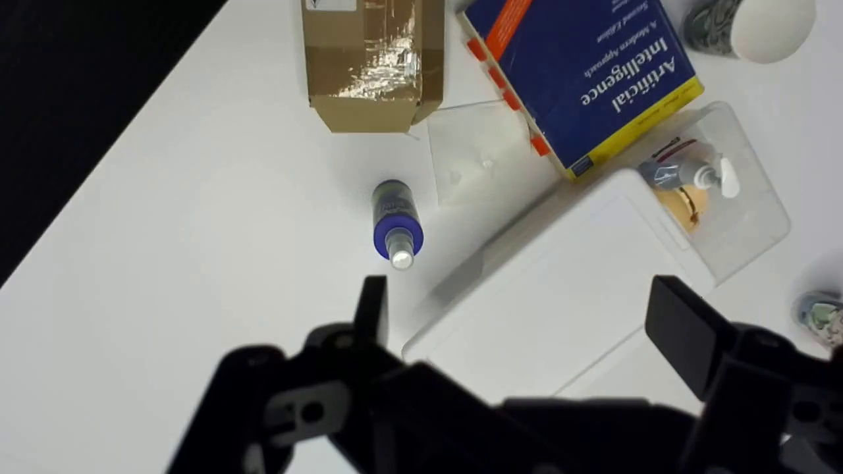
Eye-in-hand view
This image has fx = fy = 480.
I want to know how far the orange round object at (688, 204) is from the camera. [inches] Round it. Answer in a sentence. From where the picture was taken, the orange round object at (688, 204) is about 22in away.
